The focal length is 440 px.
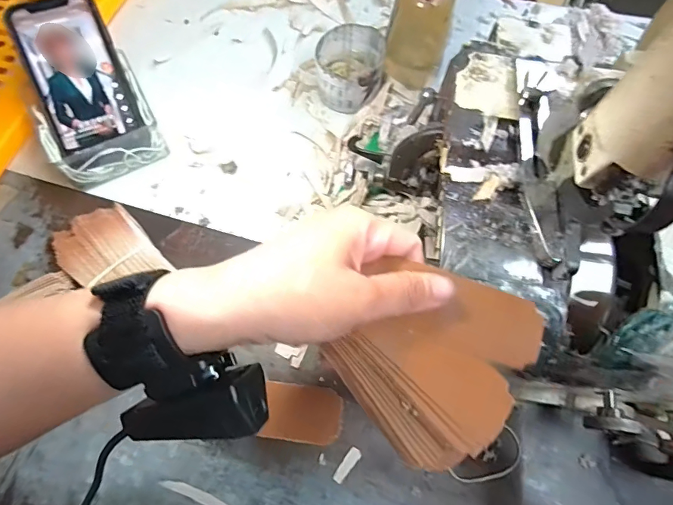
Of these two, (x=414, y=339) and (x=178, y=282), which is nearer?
(x=178, y=282)

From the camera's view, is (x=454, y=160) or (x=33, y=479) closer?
(x=454, y=160)

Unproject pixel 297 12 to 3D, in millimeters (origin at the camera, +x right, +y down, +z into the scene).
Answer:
(-45, -276, 497)

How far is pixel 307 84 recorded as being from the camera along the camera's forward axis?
467 millimetres

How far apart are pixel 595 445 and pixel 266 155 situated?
385 mm

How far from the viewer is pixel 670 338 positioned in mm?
252

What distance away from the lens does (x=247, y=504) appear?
33.4 cm

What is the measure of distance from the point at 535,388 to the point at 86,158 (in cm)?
42.9

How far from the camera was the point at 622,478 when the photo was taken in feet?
1.146

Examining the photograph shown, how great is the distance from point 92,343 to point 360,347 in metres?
0.119

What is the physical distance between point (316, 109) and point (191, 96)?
131 mm

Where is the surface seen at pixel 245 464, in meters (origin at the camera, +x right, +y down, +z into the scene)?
(-0.071, 0.165, 0.343)

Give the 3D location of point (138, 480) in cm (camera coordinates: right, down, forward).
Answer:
(-15.2, 17.5, 33.7)

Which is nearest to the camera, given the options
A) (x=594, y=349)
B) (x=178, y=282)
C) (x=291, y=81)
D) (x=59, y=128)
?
(x=178, y=282)

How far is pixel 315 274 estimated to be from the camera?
191 mm

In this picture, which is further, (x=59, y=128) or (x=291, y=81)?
(x=291, y=81)

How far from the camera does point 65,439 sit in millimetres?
340

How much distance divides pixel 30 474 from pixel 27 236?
0.199 meters

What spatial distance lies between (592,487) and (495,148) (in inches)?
10.82

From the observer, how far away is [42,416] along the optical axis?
0.204 m

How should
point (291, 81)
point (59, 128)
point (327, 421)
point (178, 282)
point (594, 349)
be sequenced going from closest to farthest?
point (178, 282)
point (594, 349)
point (327, 421)
point (59, 128)
point (291, 81)

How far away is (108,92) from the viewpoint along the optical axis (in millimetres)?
399

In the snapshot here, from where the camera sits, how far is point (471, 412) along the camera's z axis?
21.5 centimetres
